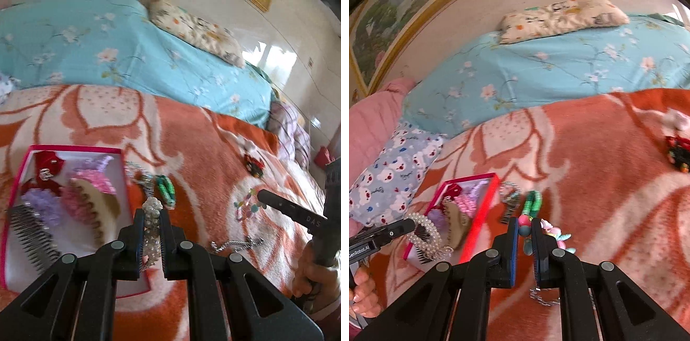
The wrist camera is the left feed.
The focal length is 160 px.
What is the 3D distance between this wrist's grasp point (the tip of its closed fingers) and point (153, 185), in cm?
22.4

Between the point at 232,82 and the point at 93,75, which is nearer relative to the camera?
the point at 93,75

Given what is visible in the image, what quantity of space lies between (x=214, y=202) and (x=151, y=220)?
0.278 m

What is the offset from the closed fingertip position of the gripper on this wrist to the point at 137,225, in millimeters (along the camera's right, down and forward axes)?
(-4, -2, -34)

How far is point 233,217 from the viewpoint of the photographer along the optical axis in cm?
34.4

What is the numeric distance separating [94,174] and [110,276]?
229mm

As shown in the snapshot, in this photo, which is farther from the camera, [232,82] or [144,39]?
[232,82]

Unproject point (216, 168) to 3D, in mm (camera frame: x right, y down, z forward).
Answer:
(132, -6, 454)

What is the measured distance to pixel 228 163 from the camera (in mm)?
479

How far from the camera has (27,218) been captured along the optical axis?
15.0 centimetres

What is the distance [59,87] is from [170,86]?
0.376 metres

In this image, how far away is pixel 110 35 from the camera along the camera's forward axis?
0.326m

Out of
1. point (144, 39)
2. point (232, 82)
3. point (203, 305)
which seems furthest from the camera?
point (232, 82)

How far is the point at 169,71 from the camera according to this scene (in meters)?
0.487

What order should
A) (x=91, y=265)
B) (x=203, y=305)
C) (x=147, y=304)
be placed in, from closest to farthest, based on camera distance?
1. (x=203, y=305)
2. (x=91, y=265)
3. (x=147, y=304)

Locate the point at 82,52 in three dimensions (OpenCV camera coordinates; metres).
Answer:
(-0.246, -0.354, 0.333)

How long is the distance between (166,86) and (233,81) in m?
0.338

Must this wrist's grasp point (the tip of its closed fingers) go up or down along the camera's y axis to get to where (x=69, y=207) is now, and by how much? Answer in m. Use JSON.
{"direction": "down", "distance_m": 0.022}

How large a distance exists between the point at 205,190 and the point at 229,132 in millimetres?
352

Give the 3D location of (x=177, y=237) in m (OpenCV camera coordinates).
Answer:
(0.005, 0.039, 0.089)

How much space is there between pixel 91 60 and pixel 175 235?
0.519 meters

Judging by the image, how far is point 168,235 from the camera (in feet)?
0.286

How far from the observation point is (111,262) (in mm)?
63

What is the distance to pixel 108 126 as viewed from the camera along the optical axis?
0.400 metres

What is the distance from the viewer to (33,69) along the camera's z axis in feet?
0.950

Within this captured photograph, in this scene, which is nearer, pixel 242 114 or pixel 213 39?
pixel 213 39

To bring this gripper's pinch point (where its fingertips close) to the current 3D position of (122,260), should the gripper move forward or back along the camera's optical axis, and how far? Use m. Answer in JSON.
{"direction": "back", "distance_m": 0.060}
